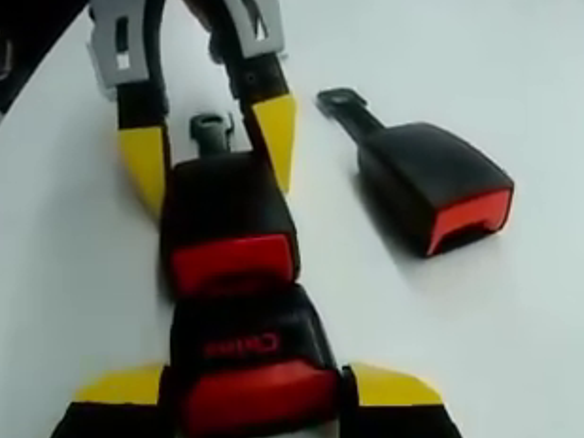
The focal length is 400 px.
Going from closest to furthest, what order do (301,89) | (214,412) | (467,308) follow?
(214,412) → (467,308) → (301,89)

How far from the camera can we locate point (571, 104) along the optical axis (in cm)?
25.5

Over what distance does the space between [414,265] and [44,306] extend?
16.6 centimetres

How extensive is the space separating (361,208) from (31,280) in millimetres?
167

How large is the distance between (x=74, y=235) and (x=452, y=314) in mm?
185

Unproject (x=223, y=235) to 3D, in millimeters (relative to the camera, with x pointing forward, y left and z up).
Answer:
(136, 23, -6)

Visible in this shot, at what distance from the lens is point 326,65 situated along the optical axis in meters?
0.319

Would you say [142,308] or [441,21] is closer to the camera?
[142,308]

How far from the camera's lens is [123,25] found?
163 millimetres

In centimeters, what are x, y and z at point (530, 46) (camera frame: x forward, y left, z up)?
(34.0, -25.9, 17.5)

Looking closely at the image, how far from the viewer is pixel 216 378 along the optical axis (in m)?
0.105

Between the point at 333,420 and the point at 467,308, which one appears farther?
the point at 467,308

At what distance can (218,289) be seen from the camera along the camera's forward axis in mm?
137

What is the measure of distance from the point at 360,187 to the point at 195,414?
0.459ft

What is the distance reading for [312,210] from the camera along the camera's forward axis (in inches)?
7.72

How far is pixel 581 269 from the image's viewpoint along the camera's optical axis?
0.159 metres

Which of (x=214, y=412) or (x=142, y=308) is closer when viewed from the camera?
(x=214, y=412)

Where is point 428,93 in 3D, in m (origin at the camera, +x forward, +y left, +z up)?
(0.273, -0.102, 0.091)

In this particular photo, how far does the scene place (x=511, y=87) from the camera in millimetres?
276

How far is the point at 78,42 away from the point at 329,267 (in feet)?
1.677

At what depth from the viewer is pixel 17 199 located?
0.692ft

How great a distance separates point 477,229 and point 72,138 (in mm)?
273

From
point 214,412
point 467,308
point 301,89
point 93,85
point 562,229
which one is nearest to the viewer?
point 214,412
